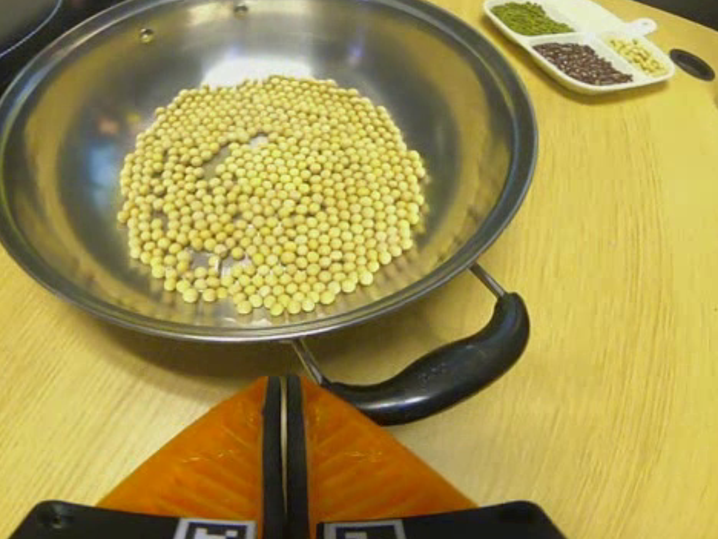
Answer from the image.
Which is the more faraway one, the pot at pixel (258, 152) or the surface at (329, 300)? the pot at pixel (258, 152)
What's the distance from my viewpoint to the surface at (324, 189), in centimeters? 25.8 cm
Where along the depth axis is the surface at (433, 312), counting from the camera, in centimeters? 24.1 cm
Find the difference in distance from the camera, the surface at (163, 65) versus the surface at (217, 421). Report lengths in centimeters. 14.6 cm
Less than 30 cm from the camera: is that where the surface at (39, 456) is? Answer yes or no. yes
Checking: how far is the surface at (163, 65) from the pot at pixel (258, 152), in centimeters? 9.8 cm
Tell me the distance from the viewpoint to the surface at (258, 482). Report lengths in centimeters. 10.0 cm
